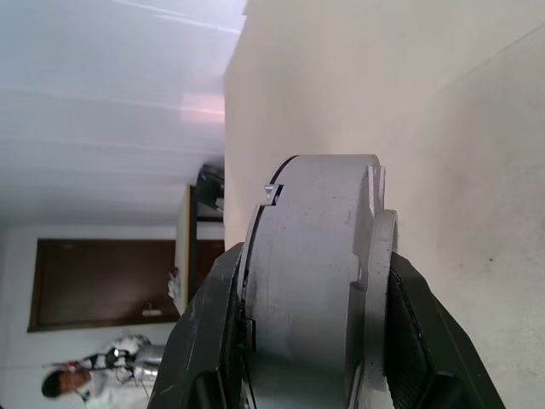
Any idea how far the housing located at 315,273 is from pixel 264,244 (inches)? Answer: 0.5 in
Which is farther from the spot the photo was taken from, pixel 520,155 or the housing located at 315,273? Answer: pixel 520,155
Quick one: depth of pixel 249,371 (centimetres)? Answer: 7.2 cm
